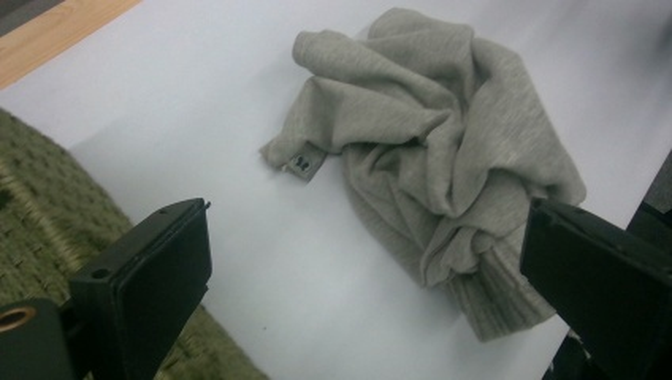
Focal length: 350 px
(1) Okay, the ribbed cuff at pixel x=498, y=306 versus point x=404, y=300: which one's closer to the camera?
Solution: Should be the ribbed cuff at pixel x=498, y=306.
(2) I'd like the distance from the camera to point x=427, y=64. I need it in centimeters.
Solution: The depth is 22 cm.
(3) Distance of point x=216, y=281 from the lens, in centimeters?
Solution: That's 26 cm.
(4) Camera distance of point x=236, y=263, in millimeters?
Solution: The depth is 263 mm.
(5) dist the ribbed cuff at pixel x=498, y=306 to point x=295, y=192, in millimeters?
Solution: ~168 mm
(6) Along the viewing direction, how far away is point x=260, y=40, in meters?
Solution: Around 0.35 m.
